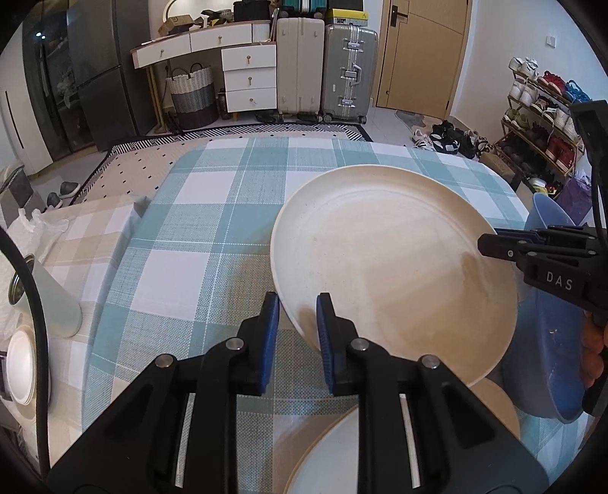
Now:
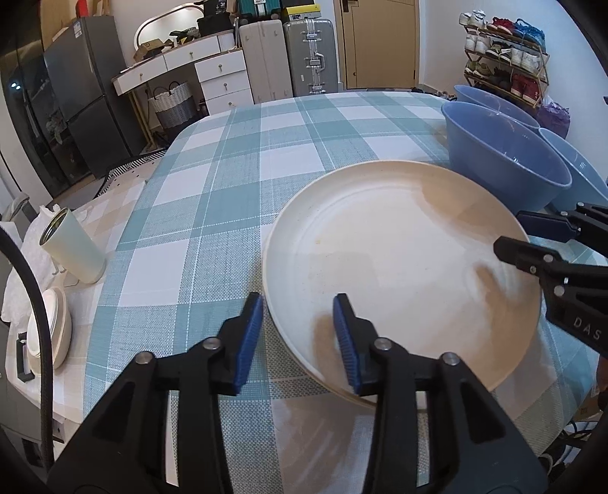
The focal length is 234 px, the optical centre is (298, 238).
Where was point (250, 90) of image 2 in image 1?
[276, 90]
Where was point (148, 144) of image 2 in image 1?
[157, 125]
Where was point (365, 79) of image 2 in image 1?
[397, 100]
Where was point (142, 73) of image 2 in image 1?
[163, 49]
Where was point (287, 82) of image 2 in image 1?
[316, 89]
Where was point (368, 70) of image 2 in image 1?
[402, 91]
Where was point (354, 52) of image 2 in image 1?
[392, 70]
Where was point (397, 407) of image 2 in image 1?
on the gripper
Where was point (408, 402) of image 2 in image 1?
on the gripper
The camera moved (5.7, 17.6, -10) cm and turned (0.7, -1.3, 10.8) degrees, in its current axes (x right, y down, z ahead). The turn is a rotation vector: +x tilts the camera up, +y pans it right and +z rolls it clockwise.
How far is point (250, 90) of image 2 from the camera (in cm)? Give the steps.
In image 1: (276, 90)
Lens distortion: too large to triangulate
Depth ≈ 172.7 cm
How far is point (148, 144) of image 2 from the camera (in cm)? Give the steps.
In image 1: (157, 125)
Lens distortion: too large to triangulate
Depth ≈ 201.9 cm
